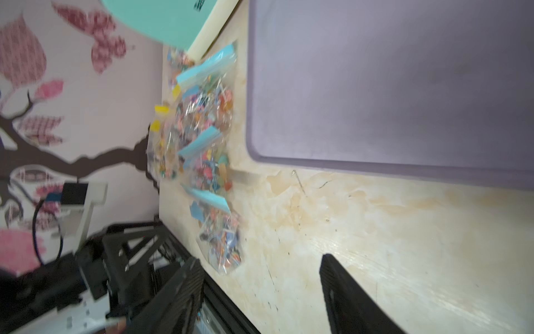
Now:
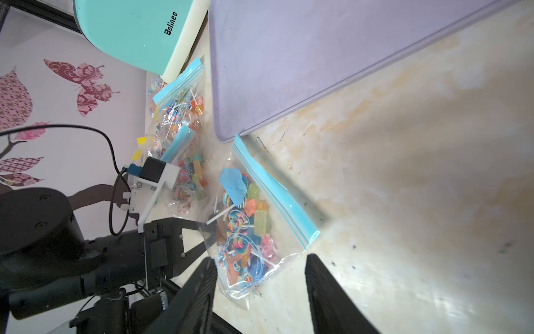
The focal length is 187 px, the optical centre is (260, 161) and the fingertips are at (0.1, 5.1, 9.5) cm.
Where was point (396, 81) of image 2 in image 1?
[479, 198]
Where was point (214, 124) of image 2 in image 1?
[246, 133]
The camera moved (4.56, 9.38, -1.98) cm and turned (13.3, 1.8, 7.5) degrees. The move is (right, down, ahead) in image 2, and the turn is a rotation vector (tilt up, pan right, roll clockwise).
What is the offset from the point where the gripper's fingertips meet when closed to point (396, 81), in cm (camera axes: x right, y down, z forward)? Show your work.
In image 1: (479, 198)
Lens distortion: small
With the camera's turn undone = (479, 198) rotated by (-13.3, -1.8, -7.5) degrees = (483, 213)
Parallax in y = 213 - 81 = 132 px
Pixels from centre = 213 - 161 = 52 px
Depth = (focal length * move down - pixels from centre * move ahead) / parallax = (187 * 9.38 - 52 * (-1.98)) / 132 = (1754.06 - (-102.96)) / 132 = 1857.02 / 132 = 14.1 cm
Right of the camera ≈ 10.3 cm
Down from the camera ≈ -5.6 cm
Offset = (right, down, depth) - fingertips = (10.3, -5.6, 14.1) - (0.1, 5.1, 9.5) = (10.2, -10.7, 4.6) cm
Between the fingers? no
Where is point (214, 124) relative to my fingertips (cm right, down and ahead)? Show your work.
In image 1: (246, 133)
Lens distortion: small
With the camera's turn undone = (246, 133) rotated by (-13.3, -1.8, -7.5) degrees = (239, 179)
Parallax in y = 179 - 124 = 55 px
Pixels from centre = 179 - 161 = 18 px
Depth = (focal length * move down - pixels from centre * move ahead) / parallax = (187 * 9.38 - 18 * (-1.98)) / 55 = (1754.06 - (-35.64)) / 55 = 1789.7 / 55 = 32.5 cm
Right of the camera ≈ -8.0 cm
Down from the camera ≈ -6.1 cm
Offset = (right, down, depth) - fingertips = (-8.0, -6.1, 32.5) - (0.1, 5.1, 9.5) = (-8.1, -11.2, 23.0) cm
Between the fingers? no
